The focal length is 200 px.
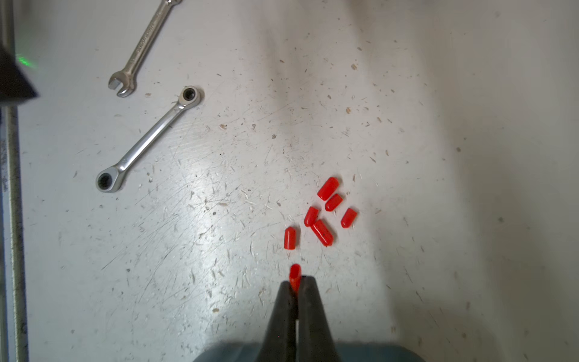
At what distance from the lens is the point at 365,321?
185mm

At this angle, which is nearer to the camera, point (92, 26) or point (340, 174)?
point (340, 174)

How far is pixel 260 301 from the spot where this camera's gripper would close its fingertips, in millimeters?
115

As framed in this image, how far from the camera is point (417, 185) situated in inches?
7.69

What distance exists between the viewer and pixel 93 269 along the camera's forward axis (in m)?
0.200

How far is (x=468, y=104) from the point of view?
0.201 meters

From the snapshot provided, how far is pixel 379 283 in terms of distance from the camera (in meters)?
0.188

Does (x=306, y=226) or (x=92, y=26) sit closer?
(x=306, y=226)

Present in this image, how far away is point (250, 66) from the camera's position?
214 mm

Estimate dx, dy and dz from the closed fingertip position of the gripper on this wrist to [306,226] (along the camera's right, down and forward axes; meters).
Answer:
(0.014, -0.009, 0.094)

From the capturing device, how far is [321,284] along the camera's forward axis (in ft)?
0.623

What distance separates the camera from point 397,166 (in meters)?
0.198

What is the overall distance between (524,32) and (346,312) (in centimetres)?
31.7

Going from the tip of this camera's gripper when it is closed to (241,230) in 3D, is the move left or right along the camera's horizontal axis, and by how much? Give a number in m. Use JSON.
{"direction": "left", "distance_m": 0.049}

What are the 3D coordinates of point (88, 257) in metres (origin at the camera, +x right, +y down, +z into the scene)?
(-0.201, 0.073, 0.201)

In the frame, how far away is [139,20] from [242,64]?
0.421ft

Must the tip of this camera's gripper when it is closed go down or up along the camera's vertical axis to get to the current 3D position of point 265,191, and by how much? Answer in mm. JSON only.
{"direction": "up", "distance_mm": 39}

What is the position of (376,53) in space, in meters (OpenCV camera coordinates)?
(0.088, -0.121, 0.210)

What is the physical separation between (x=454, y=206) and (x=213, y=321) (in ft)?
0.820

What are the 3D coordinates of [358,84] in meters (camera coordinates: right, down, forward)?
(0.069, -0.090, 0.207)

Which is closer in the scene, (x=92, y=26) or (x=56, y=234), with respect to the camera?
(x=56, y=234)

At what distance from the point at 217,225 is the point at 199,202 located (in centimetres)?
2.8

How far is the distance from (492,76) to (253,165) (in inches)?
9.98

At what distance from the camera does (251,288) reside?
0.192 meters

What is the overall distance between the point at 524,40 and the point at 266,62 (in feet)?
0.867
